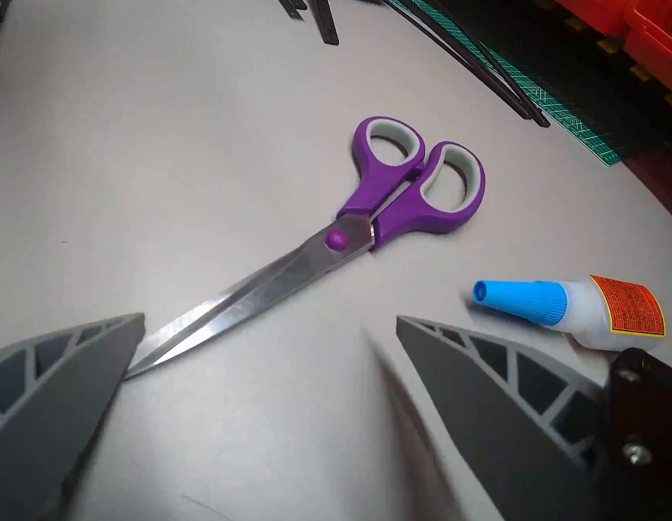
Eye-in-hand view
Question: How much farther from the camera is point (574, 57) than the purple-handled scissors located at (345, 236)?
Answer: 383 mm more distance.

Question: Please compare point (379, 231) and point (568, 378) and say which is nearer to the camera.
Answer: Point (568, 378) is closer to the camera.

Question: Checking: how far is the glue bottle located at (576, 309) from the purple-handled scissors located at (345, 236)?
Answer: 101 mm or so.

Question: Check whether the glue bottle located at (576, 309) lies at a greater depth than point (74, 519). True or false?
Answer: true

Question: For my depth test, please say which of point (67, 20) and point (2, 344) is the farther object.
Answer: Point (67, 20) is the farther one.

